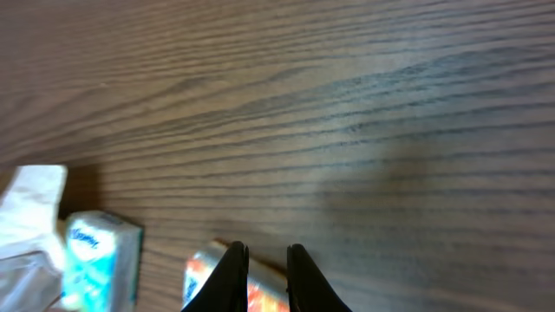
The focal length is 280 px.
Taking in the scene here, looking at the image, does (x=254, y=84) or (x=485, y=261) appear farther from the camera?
(x=254, y=84)

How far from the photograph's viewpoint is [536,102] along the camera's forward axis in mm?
126

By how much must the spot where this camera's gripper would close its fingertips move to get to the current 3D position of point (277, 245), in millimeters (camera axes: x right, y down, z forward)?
(2, 22, 81)

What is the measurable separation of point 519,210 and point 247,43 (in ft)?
0.553

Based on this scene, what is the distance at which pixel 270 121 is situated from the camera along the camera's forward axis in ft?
0.568

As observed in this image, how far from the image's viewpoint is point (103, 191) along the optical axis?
23.0 centimetres

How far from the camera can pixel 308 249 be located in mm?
169

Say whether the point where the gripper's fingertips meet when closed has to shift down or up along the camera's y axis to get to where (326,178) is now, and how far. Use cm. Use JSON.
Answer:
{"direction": "up", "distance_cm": 2.1}

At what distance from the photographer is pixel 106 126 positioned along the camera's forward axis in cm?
22.5

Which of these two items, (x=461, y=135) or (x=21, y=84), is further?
(x=21, y=84)

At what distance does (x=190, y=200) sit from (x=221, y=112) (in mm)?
67

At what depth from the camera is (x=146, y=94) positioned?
0.681 feet

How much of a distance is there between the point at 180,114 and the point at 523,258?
0.209 m

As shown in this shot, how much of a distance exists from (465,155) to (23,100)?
356 mm

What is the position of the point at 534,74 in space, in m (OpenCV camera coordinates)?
(0.117, -0.036, 0.125)

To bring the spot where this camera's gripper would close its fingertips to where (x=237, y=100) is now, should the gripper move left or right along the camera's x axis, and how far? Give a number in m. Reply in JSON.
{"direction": "left", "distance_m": 0.024}

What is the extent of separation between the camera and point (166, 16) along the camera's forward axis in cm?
19.6

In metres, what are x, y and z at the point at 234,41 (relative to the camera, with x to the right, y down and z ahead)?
(-0.026, -0.072, 0.178)

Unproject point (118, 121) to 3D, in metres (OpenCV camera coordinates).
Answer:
(-0.123, -0.026, 0.219)

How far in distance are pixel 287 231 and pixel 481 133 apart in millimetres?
115

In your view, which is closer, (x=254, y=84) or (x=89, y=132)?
(x=254, y=84)

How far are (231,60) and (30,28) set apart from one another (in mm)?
211

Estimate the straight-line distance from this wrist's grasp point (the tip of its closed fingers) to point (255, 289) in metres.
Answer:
0.073

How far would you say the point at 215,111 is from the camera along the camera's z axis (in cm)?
18.7

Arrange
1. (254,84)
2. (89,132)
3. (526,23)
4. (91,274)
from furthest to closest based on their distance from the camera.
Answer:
(89,132)
(91,274)
(254,84)
(526,23)

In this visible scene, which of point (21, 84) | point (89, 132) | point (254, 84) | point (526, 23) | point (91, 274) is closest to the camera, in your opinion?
point (526, 23)

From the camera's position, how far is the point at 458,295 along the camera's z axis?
141 mm
